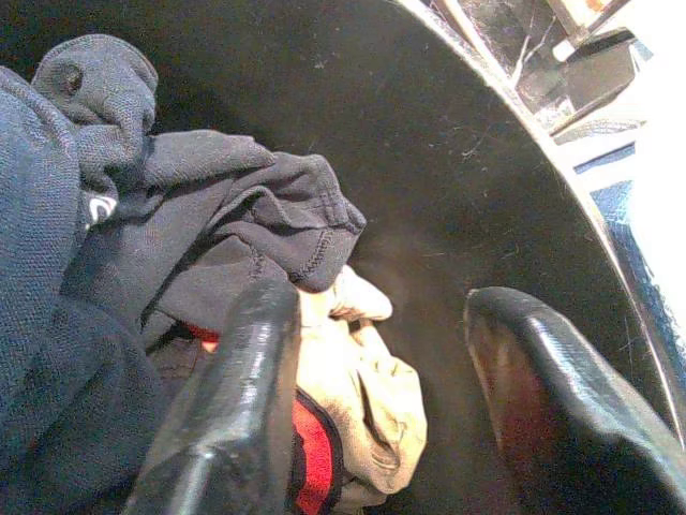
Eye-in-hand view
Q1. Let me know the depth of the dark navy garment at x=214, y=215.
A1. Approx. 21cm

Q2. closer to camera: the spot at pixel x=140, y=83 or the spot at pixel x=430, y=433?
A2. The spot at pixel x=140, y=83

Q3. How far does the spot at pixel x=657, y=300 lie from the point of view of this shot?
A3. Approx. 20cm

Q4. Would you say the spot at pixel x=363, y=435 is behind the spot at pixel x=667, y=317, depth-wise, from the camera's view?
A4. Yep

Q5. Estimate the real-world distance between the dark navy garment at x=214, y=215 and the spot at pixel x=527, y=260.
A5. Approx. 17cm

